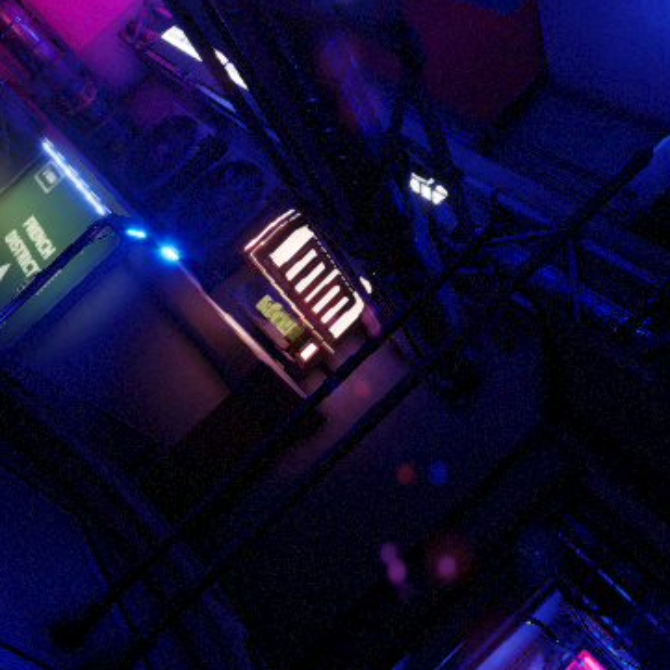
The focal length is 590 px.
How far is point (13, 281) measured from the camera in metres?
19.7

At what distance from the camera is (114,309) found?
17.9 m

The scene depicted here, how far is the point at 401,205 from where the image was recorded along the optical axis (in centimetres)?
1035

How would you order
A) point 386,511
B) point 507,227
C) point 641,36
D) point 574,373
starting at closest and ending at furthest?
1. point 574,373
2. point 386,511
3. point 507,227
4. point 641,36

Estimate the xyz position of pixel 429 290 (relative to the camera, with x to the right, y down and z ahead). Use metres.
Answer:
(0.35, -0.15, 2.18)

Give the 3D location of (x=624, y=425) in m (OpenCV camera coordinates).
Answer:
(5.79, 1.83, 11.29)

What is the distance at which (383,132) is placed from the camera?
10.8 metres

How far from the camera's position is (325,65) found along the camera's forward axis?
8332mm

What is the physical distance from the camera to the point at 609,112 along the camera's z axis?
2688cm

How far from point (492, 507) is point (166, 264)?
10944mm

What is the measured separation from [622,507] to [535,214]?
7.26 meters

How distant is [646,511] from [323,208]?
898cm

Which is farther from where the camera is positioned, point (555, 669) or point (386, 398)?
point (555, 669)

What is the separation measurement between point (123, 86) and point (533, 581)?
29.2 metres

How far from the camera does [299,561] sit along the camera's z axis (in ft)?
47.0

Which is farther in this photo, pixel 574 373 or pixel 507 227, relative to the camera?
pixel 507 227

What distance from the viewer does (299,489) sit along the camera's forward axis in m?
2.05

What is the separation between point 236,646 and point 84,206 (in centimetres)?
1978

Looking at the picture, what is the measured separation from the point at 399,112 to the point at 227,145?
17.3 metres

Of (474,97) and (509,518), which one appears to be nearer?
(509,518)

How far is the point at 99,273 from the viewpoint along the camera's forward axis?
1813 centimetres

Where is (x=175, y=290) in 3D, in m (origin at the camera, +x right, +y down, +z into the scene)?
(-4.16, -1.04, 16.52)

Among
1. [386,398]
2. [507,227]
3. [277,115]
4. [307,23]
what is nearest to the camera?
[386,398]
